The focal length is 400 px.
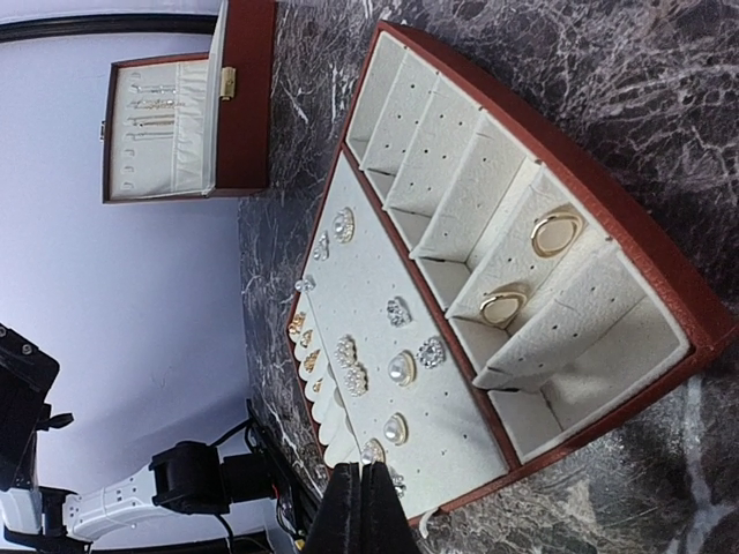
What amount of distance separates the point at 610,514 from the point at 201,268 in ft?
2.160

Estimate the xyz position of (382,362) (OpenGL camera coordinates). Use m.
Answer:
(0.009, -0.033, -0.149)

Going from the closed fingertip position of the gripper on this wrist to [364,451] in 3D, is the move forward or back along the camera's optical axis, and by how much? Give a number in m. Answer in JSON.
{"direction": "forward", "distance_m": 0.063}

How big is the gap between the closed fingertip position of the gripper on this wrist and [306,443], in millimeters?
268

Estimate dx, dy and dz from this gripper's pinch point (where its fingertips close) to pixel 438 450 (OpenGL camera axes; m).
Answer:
(0.025, -0.003, -0.023)

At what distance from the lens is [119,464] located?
1.836ft

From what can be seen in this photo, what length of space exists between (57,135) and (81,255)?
0.749 ft

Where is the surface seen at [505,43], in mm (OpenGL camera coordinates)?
(48, 77, -108)

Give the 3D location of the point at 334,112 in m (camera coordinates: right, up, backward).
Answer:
(-0.016, 0.106, -0.239)

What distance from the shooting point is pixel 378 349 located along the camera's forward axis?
0.498 ft

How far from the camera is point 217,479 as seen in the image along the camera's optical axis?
404 mm

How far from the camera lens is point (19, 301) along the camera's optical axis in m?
0.497

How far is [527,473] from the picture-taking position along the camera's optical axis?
83mm

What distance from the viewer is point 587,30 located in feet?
0.264

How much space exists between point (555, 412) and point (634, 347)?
0.031 m

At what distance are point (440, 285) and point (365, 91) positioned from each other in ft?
0.294

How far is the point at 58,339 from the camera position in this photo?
0.527m

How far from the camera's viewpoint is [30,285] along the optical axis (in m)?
0.508

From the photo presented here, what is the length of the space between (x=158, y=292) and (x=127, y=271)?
65 mm

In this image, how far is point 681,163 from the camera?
6.5cm

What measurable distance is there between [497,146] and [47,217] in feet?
2.339

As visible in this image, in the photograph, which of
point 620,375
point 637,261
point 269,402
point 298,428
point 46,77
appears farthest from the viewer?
point 46,77

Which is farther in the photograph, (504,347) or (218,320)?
(218,320)

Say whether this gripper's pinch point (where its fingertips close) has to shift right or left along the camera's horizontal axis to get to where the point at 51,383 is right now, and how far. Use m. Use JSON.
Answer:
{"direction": "left", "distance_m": 0.201}

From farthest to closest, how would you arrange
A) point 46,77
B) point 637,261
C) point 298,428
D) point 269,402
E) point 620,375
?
point 46,77 > point 269,402 > point 298,428 > point 620,375 > point 637,261

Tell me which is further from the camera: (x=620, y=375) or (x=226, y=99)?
(x=226, y=99)

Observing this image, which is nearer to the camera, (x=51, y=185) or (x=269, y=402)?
(x=269, y=402)
